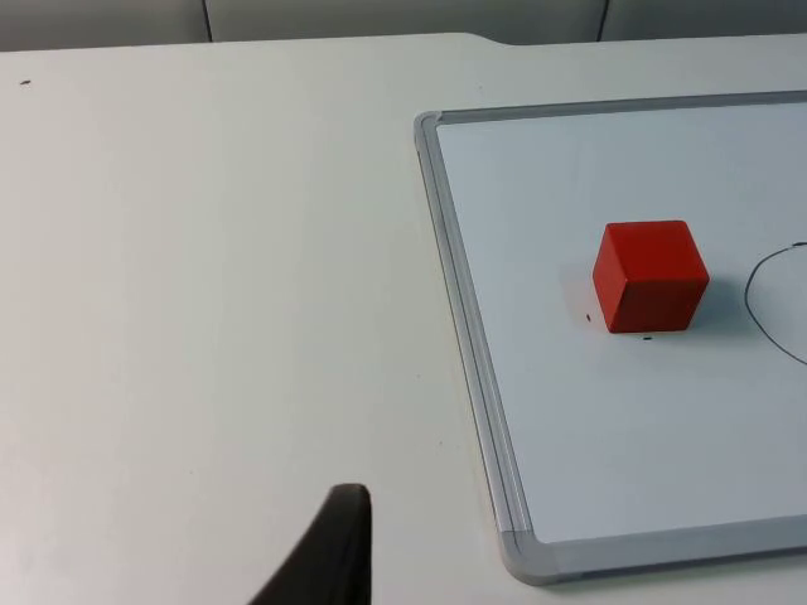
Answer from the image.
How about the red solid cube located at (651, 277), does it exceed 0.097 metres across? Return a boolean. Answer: False
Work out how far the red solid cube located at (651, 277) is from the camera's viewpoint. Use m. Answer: 0.45
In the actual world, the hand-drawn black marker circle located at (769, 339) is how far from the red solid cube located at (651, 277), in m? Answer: 0.10
